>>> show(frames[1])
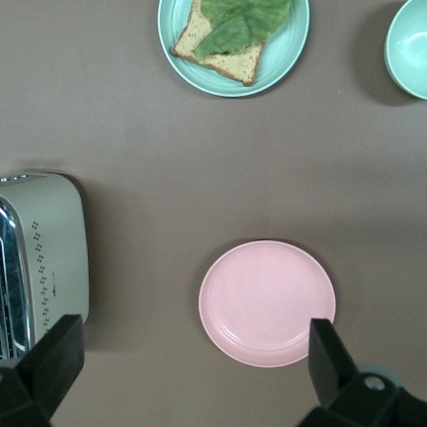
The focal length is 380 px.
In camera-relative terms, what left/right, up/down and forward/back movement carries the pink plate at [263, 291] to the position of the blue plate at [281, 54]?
right: 1.7 centimetres / up: 33.4 centimetres / back: 6.3 centimetres
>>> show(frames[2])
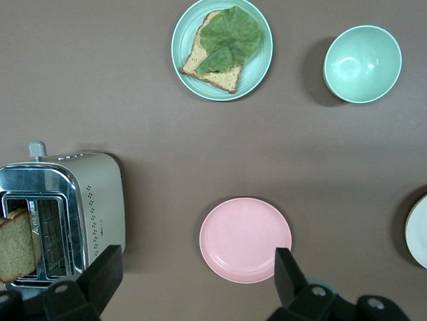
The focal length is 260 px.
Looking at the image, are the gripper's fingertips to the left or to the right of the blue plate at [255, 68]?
left
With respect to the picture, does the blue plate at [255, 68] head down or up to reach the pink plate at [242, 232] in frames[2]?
down
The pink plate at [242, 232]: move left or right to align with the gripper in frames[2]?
left
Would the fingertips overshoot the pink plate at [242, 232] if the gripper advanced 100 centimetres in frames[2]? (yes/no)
yes
